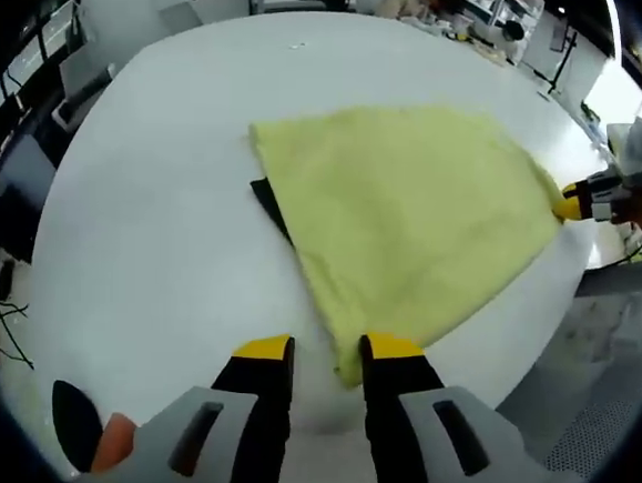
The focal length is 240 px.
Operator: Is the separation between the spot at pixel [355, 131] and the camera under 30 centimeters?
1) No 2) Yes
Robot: 2) Yes
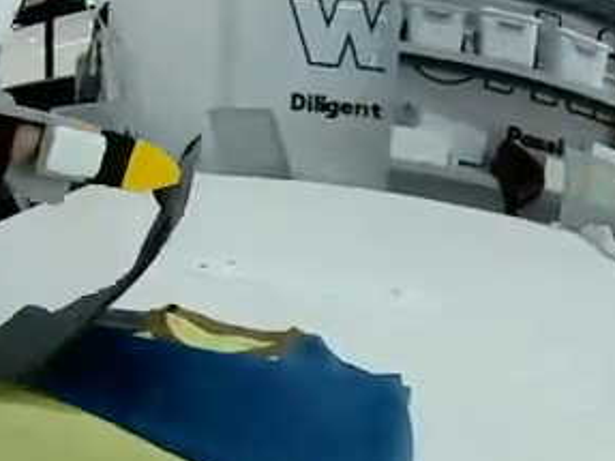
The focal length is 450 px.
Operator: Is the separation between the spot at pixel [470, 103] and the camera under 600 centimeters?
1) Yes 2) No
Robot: 1) Yes
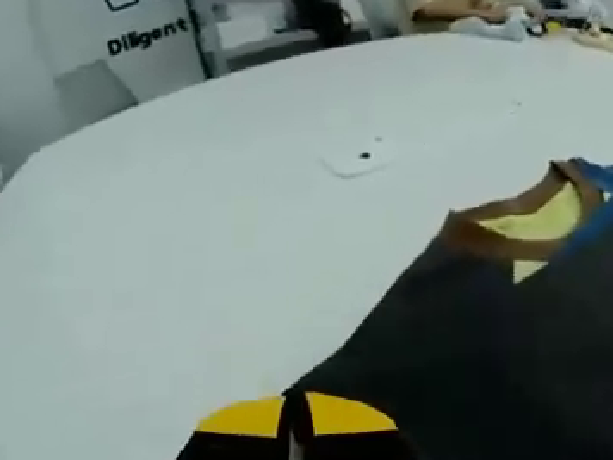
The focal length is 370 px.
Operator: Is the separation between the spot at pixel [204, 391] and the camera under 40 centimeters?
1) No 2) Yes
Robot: 2) Yes
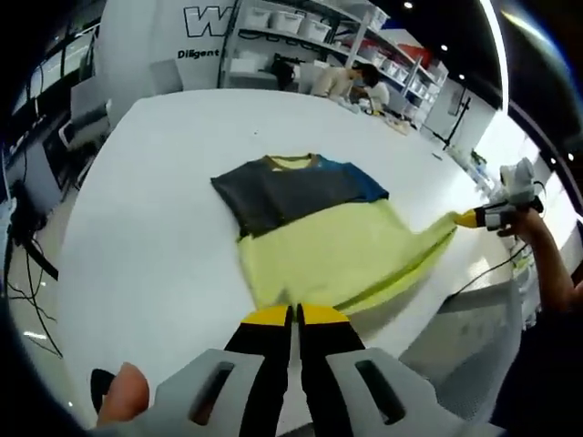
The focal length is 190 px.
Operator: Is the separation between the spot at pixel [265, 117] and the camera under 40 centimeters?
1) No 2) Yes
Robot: 1) No
